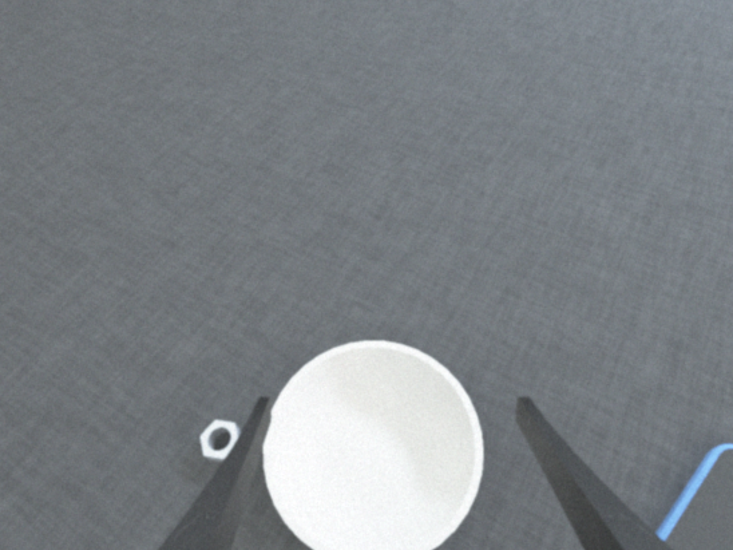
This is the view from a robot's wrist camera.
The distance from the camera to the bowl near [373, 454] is 21.9 cm.
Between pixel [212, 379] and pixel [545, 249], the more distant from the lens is pixel [545, 249].
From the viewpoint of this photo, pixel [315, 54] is 40.9 cm away.
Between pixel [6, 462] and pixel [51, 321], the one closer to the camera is pixel [6, 462].
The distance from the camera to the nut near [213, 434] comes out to 22.6 cm.
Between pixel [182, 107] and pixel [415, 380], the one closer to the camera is pixel [415, 380].
